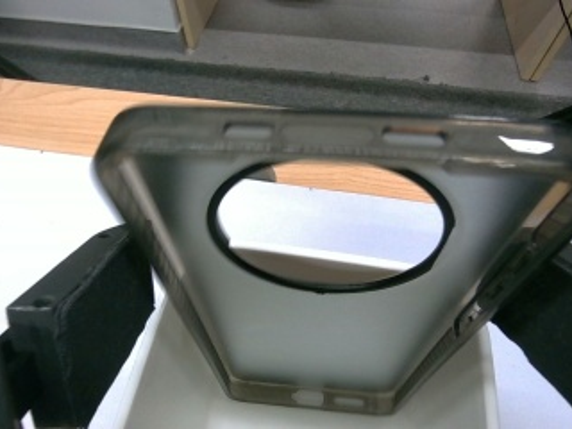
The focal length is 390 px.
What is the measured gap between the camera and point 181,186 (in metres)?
0.060

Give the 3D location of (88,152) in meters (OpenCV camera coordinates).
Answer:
(-0.161, -0.050, 0.313)

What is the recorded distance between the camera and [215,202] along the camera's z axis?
6.4 cm

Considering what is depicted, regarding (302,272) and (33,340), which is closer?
(33,340)

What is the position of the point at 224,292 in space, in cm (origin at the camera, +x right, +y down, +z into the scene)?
(-1.4, 1.8, 9.0)

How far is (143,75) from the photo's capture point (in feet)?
4.513

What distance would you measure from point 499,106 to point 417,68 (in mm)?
301

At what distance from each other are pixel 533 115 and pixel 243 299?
1.431 m

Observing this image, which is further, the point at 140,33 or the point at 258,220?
the point at 140,33

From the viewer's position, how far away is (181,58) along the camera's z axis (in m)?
1.420

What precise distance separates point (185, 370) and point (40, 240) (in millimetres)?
162

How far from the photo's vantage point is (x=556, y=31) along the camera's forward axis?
1.145m

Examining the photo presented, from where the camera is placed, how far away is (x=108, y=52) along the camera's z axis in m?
1.443

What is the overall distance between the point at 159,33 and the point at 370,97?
0.811 meters

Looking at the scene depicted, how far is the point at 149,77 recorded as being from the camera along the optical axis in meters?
1.368

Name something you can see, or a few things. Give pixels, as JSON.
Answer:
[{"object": "phone case", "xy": [333, 295]}]

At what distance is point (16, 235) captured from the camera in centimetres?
24.5

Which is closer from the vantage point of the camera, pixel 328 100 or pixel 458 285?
pixel 458 285
